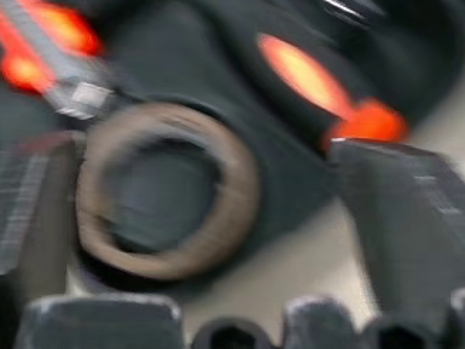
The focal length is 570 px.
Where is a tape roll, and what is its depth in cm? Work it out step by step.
Location: (147, 124)
Edges: (148, 279), (188, 107)
Size in pixels = √((188 - 148)² + (279 - 107)²) = 177 px
True size ≈ 5.2 cm
Distance = focal length × true size / size in pixels = 570 × 5.2 / 177 = 16.7 cm
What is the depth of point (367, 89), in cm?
16.8
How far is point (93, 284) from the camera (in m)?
0.155
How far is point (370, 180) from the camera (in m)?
0.097
